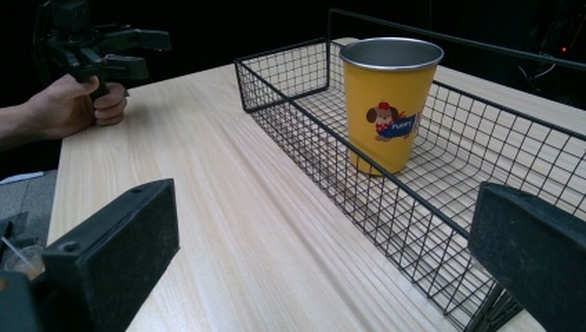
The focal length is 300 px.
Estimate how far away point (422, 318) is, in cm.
19.1
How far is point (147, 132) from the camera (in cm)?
41.5
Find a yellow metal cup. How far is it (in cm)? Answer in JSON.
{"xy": [390, 103], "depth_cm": 24.2}
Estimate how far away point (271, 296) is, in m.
0.21
